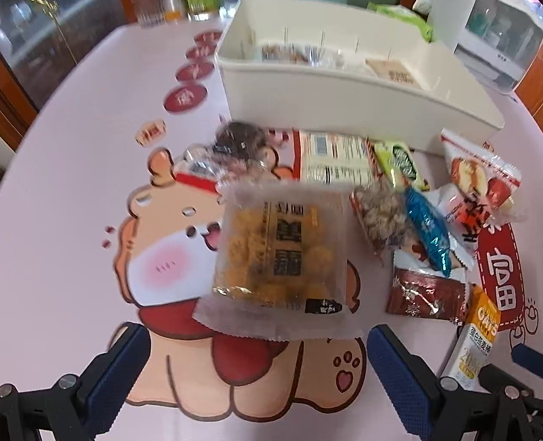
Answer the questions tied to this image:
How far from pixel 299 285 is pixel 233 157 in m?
0.141

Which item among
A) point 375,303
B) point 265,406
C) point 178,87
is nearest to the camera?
point 265,406

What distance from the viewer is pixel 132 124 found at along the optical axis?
27.6 centimetres

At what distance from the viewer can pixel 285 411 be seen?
154 mm

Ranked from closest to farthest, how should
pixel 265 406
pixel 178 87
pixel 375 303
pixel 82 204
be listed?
pixel 265 406
pixel 375 303
pixel 82 204
pixel 178 87

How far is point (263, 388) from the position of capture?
0.530 feet

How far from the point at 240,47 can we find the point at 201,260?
267mm

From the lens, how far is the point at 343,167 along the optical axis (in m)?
0.232

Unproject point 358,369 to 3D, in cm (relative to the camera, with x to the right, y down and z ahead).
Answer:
(6.9, 11.2, 16.9)

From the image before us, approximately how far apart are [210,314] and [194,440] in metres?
0.107

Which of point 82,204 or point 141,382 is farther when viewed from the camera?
point 82,204

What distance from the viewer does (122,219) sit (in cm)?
21.8

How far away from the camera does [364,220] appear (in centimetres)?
19.0

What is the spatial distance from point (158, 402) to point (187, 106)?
1.020 feet

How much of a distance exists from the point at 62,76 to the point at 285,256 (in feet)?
3.642

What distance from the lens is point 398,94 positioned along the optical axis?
19.8 centimetres

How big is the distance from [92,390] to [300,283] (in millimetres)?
123

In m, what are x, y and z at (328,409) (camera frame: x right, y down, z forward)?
(0.045, 0.138, 0.155)

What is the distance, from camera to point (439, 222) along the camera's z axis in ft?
0.620

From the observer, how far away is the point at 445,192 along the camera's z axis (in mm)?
204

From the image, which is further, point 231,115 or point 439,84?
point 439,84

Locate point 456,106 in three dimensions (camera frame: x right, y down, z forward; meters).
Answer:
(0.178, -0.116, 0.190)
